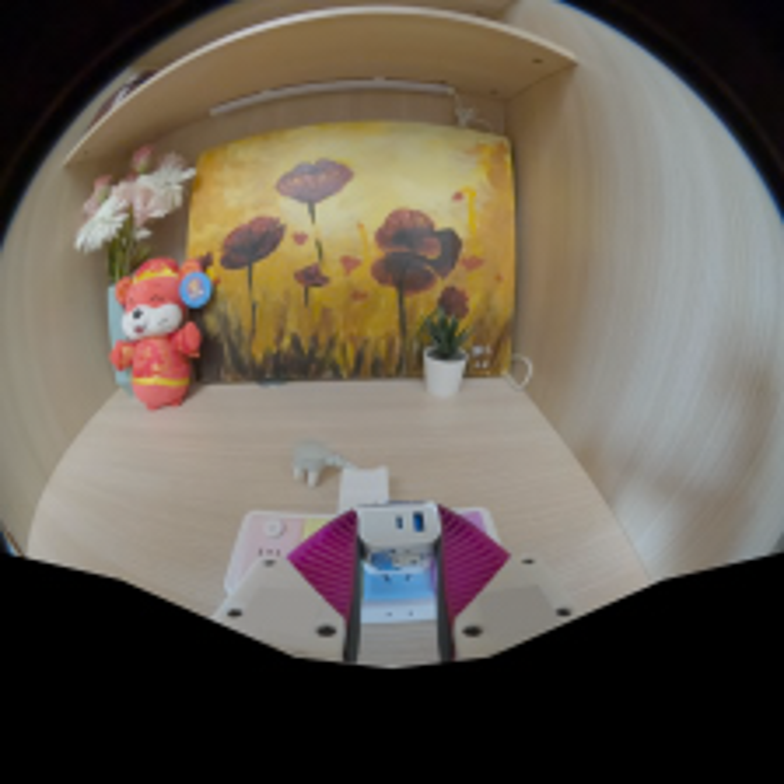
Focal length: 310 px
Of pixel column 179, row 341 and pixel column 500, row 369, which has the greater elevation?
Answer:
pixel column 179, row 341
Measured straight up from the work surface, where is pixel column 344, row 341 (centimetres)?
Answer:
6.1
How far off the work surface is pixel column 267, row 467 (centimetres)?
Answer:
0.0
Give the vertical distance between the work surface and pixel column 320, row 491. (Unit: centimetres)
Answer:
0.0
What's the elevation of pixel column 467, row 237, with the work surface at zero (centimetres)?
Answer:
20.8
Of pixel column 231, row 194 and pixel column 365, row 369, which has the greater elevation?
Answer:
pixel column 231, row 194
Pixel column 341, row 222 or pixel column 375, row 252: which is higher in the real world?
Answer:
pixel column 341, row 222
